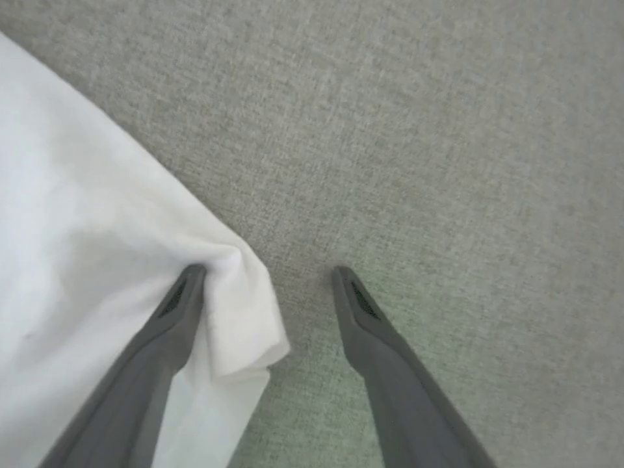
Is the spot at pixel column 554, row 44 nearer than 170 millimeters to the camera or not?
yes

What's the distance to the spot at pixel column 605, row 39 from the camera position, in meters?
0.130

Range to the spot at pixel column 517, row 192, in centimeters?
12.1

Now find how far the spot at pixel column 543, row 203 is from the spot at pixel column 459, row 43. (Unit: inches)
2.5

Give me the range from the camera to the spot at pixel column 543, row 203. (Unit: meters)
0.124

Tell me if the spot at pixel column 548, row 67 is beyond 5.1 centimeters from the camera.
yes

